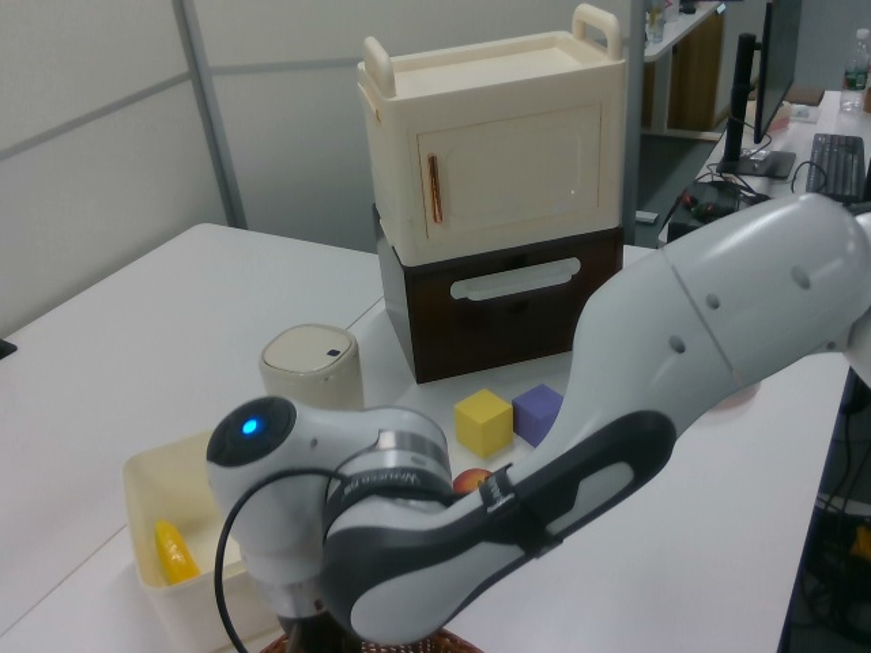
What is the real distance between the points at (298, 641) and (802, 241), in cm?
50.8
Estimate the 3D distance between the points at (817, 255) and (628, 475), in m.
0.176
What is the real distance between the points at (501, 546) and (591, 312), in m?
0.164
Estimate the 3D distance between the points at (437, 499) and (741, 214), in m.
0.278
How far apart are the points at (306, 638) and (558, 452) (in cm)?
31.8
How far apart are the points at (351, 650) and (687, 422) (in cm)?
44.4
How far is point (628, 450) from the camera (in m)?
0.511
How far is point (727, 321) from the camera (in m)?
0.510
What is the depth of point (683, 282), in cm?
52.2
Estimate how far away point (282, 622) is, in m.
0.700
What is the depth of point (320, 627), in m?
0.690
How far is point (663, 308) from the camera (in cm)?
52.2
